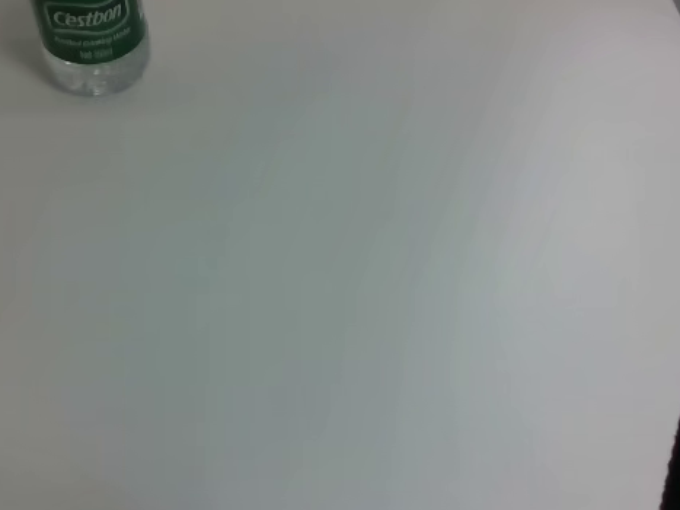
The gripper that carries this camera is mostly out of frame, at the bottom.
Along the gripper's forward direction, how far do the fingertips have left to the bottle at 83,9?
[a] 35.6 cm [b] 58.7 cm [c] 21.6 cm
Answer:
a
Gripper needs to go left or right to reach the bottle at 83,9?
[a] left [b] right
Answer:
a
